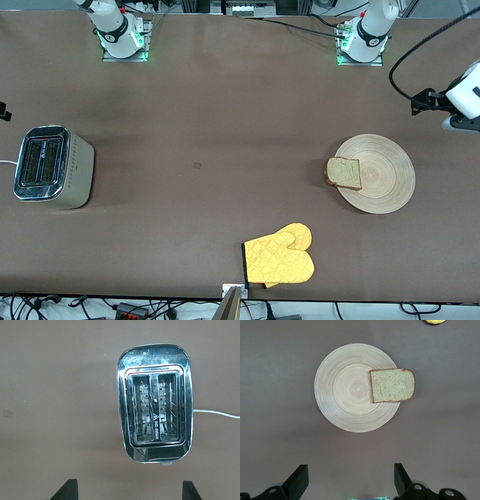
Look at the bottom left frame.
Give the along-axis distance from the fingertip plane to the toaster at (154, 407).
23.3 centimetres.
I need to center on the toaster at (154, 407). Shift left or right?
Right.
